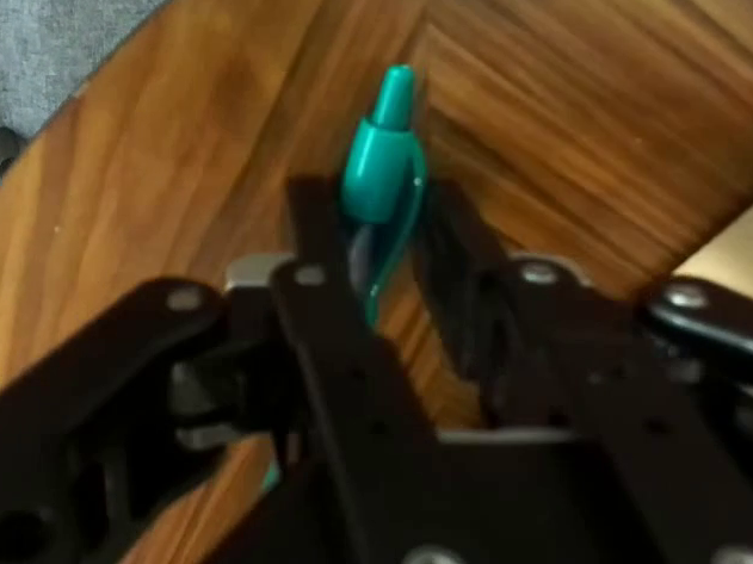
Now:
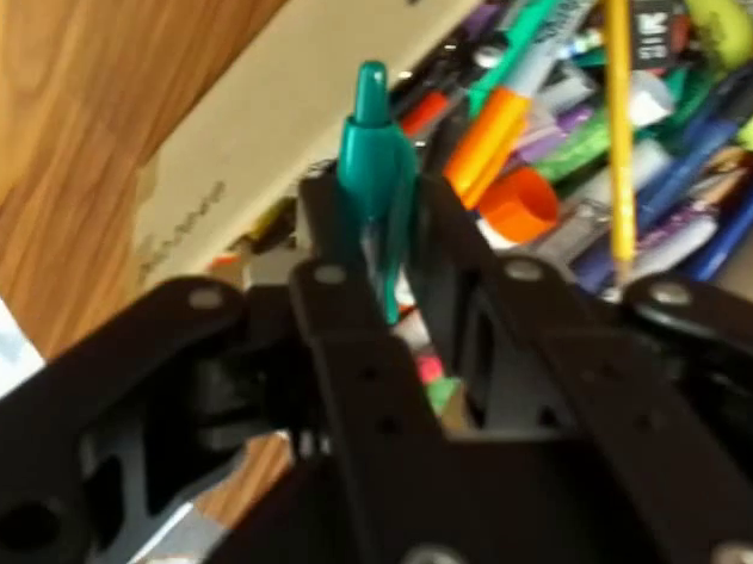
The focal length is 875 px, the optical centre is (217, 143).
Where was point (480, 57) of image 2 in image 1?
out of view
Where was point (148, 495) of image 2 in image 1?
on the gripper
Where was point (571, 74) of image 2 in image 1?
out of view
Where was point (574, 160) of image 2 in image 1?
out of view
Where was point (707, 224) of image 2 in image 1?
out of view
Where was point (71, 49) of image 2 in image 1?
out of view
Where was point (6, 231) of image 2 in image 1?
out of view
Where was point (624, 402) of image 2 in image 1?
on the gripper
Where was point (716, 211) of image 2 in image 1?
out of view
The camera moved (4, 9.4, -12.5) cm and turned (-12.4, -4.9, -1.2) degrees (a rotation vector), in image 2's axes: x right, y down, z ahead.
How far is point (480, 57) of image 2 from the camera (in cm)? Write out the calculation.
Match in image 1: out of view, so can't triangulate
Estimated depth ≈ 26.7 cm
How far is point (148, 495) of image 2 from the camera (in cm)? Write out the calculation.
Match in image 1: it moves with the camera, so can't triangulate
Estimated depth ≈ 10.8 cm
